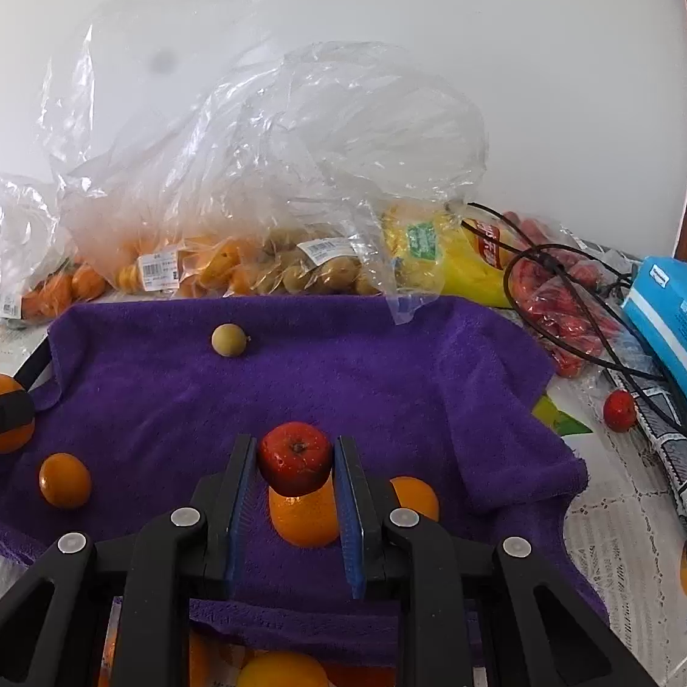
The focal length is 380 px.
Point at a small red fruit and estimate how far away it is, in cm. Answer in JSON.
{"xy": [295, 452], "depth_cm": 11.0}
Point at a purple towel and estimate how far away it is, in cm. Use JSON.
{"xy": [434, 397], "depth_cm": 21.8}
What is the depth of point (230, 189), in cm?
26.4
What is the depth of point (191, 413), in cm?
23.1
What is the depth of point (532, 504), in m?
0.125
